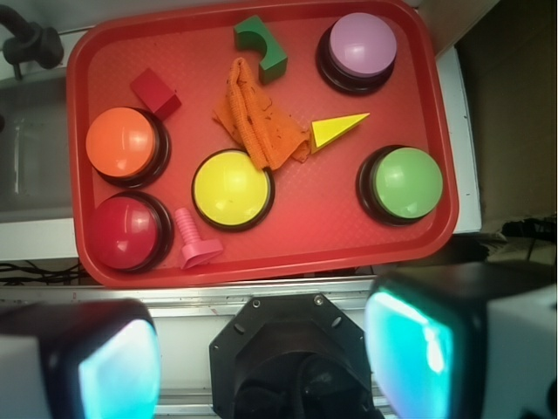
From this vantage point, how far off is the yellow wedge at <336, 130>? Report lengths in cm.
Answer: 28.3 centimetres
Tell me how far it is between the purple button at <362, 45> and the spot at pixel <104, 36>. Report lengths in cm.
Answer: 29.1 centimetres
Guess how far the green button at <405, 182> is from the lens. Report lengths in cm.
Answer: 27.7 centimetres
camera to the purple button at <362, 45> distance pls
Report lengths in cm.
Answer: 28.4 centimetres
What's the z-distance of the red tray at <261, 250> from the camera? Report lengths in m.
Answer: 0.308 metres
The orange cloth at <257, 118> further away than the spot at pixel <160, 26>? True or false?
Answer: false
